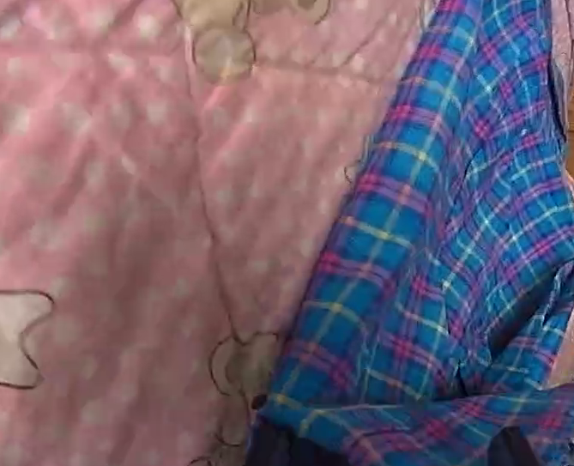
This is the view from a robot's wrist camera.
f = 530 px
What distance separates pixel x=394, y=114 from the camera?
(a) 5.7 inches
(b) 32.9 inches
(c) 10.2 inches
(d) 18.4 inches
a
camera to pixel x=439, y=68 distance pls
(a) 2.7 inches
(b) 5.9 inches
b
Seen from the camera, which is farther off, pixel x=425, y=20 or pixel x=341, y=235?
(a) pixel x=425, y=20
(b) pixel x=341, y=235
a
